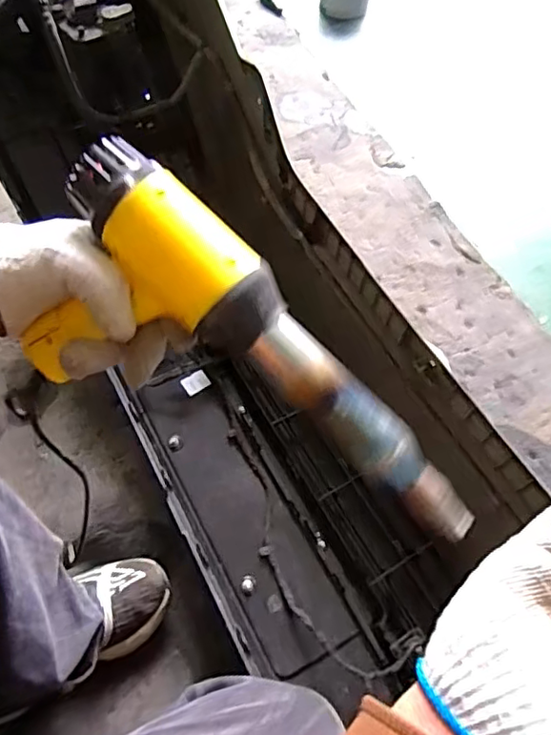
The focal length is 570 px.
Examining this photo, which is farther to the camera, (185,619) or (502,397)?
(502,397)

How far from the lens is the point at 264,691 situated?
566 mm

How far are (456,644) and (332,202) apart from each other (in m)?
0.991

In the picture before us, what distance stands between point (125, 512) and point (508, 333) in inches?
27.85

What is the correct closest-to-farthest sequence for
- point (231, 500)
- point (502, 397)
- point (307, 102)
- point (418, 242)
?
point (231, 500) → point (502, 397) → point (418, 242) → point (307, 102)

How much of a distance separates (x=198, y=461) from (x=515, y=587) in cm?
59.5

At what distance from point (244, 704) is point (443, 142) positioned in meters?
1.226

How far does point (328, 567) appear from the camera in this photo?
80.7 cm

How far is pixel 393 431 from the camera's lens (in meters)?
0.341

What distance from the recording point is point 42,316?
0.374 meters

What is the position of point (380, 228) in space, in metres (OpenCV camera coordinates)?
(0.203, -0.278, 1.153)

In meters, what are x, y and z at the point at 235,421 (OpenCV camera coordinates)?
(-0.064, 0.082, 0.890)

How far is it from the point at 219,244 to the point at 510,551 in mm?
234

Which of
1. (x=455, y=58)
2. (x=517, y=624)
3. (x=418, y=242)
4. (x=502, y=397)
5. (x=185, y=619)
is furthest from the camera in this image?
(x=455, y=58)

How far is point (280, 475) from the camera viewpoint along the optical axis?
86.7 cm

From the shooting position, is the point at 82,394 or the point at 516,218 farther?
the point at 516,218

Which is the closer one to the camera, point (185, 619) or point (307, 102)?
point (185, 619)

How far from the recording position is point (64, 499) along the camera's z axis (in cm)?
81.7

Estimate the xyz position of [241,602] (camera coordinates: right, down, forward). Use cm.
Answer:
(-4.9, 31.0, 78.6)

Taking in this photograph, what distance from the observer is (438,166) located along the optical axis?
4.217 feet

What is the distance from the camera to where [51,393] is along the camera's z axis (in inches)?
35.04

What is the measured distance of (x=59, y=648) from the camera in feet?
2.019

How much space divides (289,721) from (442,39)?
176.8 centimetres
